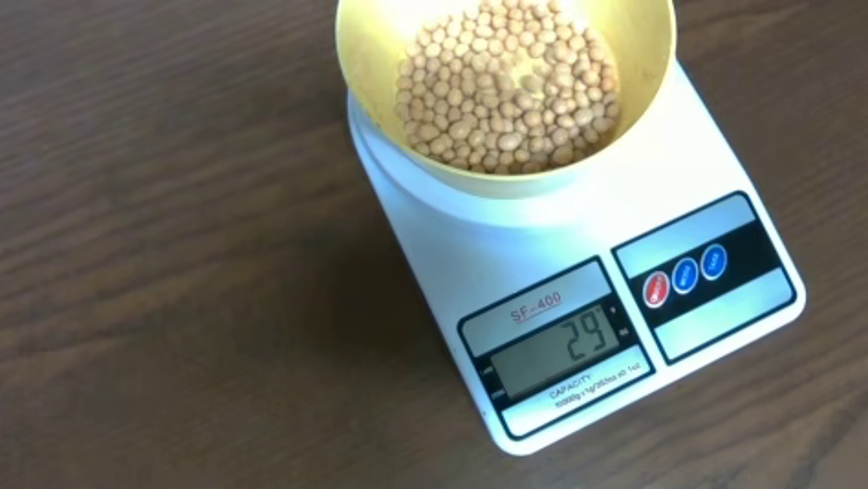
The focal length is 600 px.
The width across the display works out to 20 mm.
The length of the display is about 51 mm.
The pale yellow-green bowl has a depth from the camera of 226 mm.
